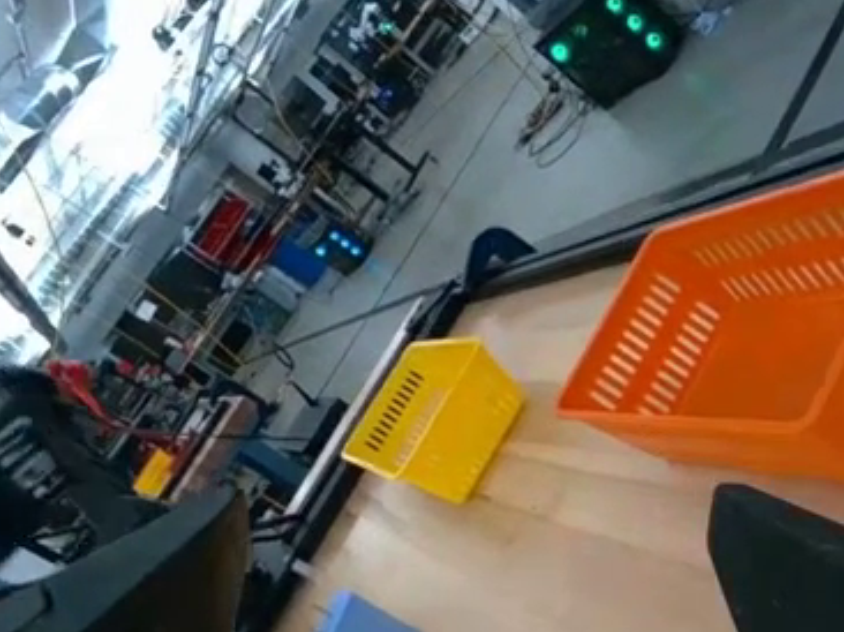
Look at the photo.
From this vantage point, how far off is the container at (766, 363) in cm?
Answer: 33.4
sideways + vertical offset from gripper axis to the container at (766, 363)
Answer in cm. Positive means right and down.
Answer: (14.6, 5.0)
